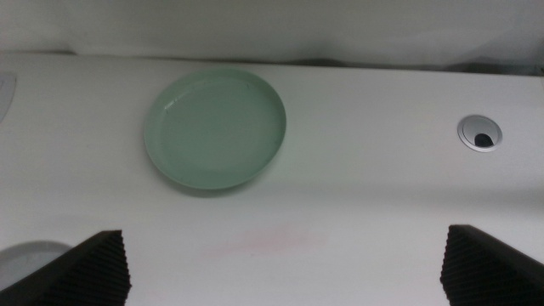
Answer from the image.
Operator: Which of the round grey grommet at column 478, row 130 or the green bowl at column 214, row 133 would throw a shadow covering less area if both stood equally far from a single light?
Robot: The round grey grommet.
Operator: If the image were cropped to keep only x < width / 2, would the round grey grommet be cut out?
Robot: Yes.
